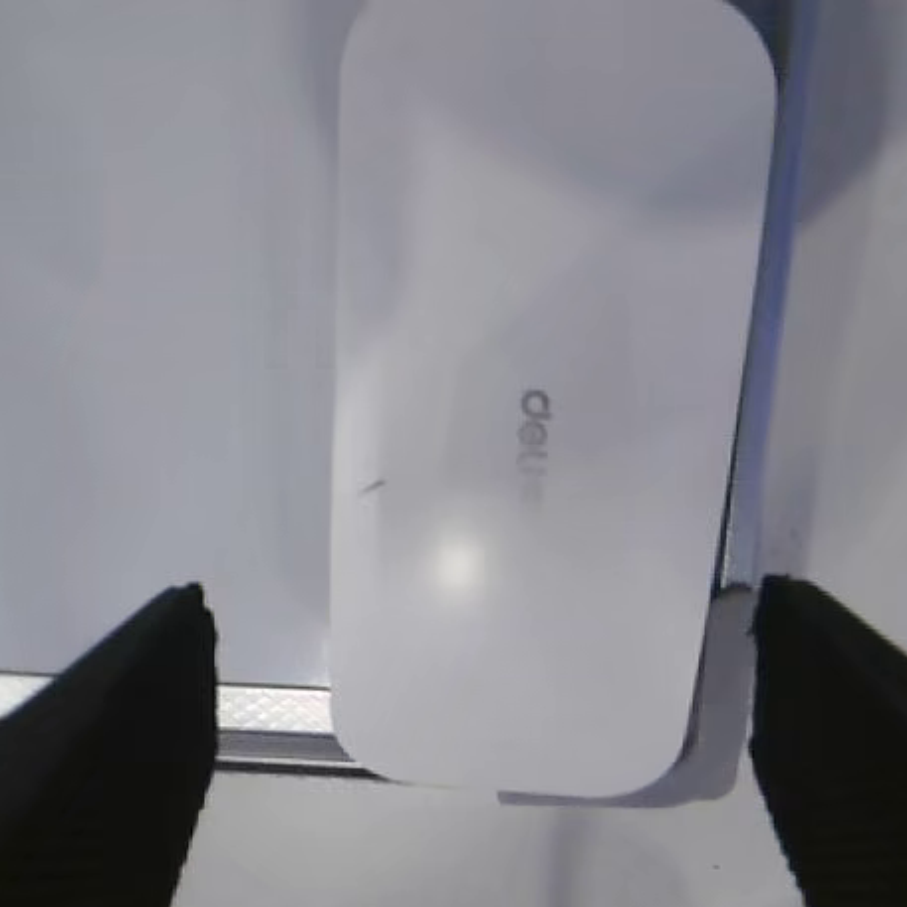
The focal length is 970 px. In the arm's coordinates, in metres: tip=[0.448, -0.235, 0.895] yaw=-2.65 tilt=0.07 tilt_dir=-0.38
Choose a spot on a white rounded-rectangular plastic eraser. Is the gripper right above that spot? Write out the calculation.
White rounded-rectangular plastic eraser: at (552, 159)
Where the gripper would land: (485, 516)
Gap right in the image ≈ 0.010 m
Gap up in the image ≈ 0.054 m
Image right, in the arm's axes = (cos(yaw), sin(yaw)) = (cos(-2.65), sin(-2.65)) = (-0.882, -0.472)
Image up, in the arm's axes = (-sin(yaw), cos(yaw)) = (0.472, -0.882)
Move = gap right * image right + gap up * image up = 0.010 * (-0.882, -0.472) + 0.054 * (0.472, -0.882) = (0.017, -0.052) m
Target = tip + move = (0.448, -0.235) + (0.017, -0.052) = (0.465, -0.287) m
Length of the move = sqrt(0.017^2 + (-0.052)^2) = 0.055 m
Lined up (within 0.02 m)? 0.055 >= 0.02, so no
